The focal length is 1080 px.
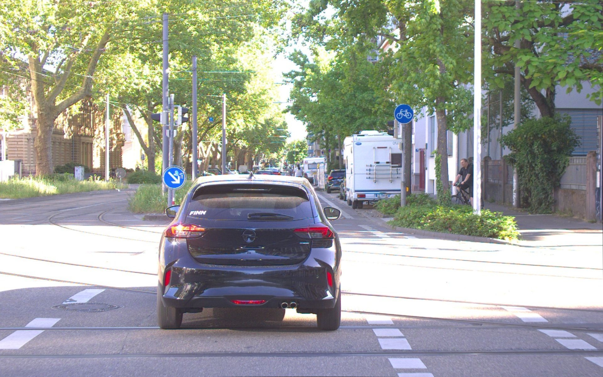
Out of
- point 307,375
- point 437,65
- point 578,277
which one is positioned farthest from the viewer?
point 437,65

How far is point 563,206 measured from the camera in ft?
108

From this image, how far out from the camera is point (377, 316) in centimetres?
1121

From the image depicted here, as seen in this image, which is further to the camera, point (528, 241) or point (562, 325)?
point (528, 241)

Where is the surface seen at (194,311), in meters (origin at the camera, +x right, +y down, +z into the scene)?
(-0.87, 1.05, 8.92)

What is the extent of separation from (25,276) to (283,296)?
702 centimetres

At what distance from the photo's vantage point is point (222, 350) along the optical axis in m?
9.02

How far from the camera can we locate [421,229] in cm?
2652

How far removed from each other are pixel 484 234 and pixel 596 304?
12.0 metres

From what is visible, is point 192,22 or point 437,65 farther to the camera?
point 192,22

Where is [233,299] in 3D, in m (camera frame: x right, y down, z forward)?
(-0.54, 0.95, 8.91)

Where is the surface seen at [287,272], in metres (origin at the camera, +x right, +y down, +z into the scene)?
(-0.10, 0.73, 9.07)

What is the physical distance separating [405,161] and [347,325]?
31.1 meters

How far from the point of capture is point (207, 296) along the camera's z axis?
9.09 m

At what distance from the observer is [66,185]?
55100mm

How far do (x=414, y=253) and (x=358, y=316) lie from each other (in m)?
7.75

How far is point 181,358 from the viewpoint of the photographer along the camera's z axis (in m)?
8.78

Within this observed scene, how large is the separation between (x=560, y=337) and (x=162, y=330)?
3.60 meters

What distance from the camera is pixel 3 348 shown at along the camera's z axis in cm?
903

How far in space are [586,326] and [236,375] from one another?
4.19 m

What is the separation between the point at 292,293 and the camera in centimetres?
903

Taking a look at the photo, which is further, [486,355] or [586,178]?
[586,178]

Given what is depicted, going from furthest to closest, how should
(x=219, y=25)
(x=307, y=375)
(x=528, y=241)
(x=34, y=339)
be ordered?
(x=219, y=25)
(x=528, y=241)
(x=34, y=339)
(x=307, y=375)
